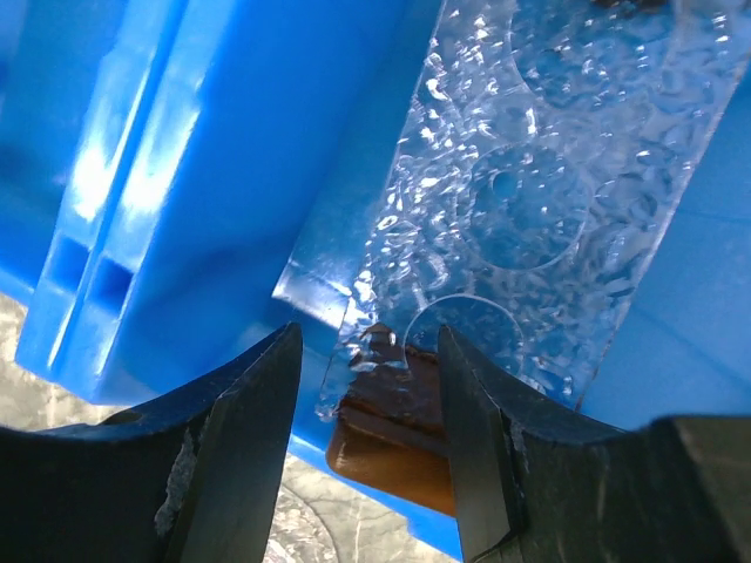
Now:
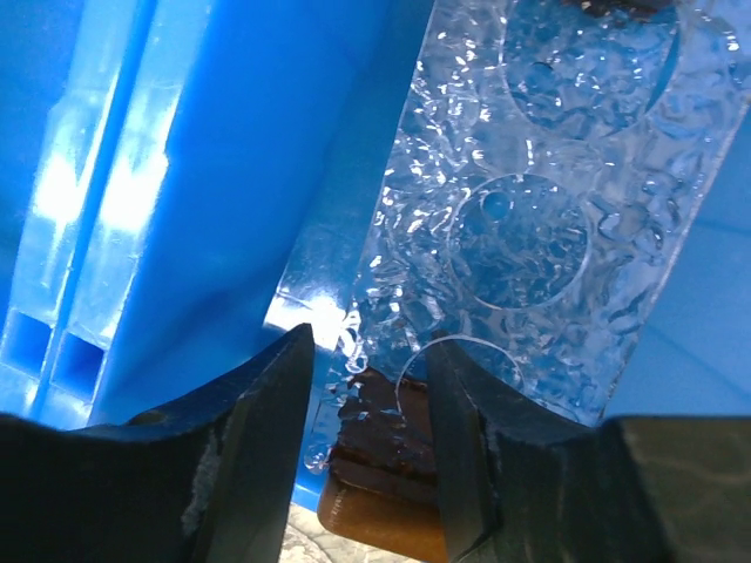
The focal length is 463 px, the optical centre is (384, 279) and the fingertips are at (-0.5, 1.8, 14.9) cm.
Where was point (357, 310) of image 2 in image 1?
[368, 269]
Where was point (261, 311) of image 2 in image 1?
[272, 277]
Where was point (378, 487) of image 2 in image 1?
[383, 433]
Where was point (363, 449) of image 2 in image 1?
[370, 401]
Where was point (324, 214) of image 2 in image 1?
[335, 192]
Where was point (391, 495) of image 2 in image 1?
[395, 441]
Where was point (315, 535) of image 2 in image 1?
[311, 500]
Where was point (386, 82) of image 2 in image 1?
[400, 69]
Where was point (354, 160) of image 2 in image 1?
[367, 141]
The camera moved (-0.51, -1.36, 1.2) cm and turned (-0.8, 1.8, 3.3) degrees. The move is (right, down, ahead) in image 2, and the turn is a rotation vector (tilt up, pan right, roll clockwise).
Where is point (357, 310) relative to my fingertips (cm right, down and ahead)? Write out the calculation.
In image 1: (368, 269)
Lens distortion: small
Without the rotation = (368, 269) rotated by (0.8, -1.8, -3.3) degrees = (353, 264)
Parallax in y = 264 - 310 = -46 px
Pixels from centre = 264 - 279 = -15 px
Depth = (focal length * move down - pixels from centre * move ahead) / parallax = (463 * (-1.36) - (-15) * 1.2) / (-46) = (-629.68 - (-18)) / (-46) = -611.68 / (-46) = 13.3 cm
Right of the camera = (x - centre x) * depth / focal length = (357 - 384) * 13.3 / 463 = -0.8 cm
Down from the camera = (y - centre y) * depth / focal length = (310 - 279) * 13.3 / 463 = 0.9 cm
Offset = (right, down, depth) - fingertips = (-0.8, 0.9, 13.3) - (-0.5, 1.8, 14.9) = (-0.3, -0.9, -1.6) cm
Between the fingers? no
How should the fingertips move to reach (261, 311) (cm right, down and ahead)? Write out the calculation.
In image 1: (272, 277)
Lens distortion: small
Without the rotation = (272, 277) rotated by (0.8, -1.8, -3.3) degrees = (256, 277)
Parallax in y = 277 - 311 = -34 px
Pixels from centre = 277 - 279 = -2 px
Depth = (focal length * move down - pixels from centre * move ahead) / parallax = (463 * (-1.36) - (-2) * 1.2) / (-34) = (-629.68 - (-2.4)) / (-34) = -627.28 / (-34) = 18.4 cm
Right of the camera = (x - centre x) * depth / focal length = (261 - 384) * 18.4 / 463 = -4.9 cm
Down from the camera = (y - centre y) * depth / focal length = (311 - 279) * 18.4 / 463 = 1.3 cm
Offset = (right, down, depth) - fingertips = (-4.9, 1.3, 18.4) - (-0.5, 1.8, 14.9) = (-4.4, -0.5, 3.5) cm
Between the fingers? no
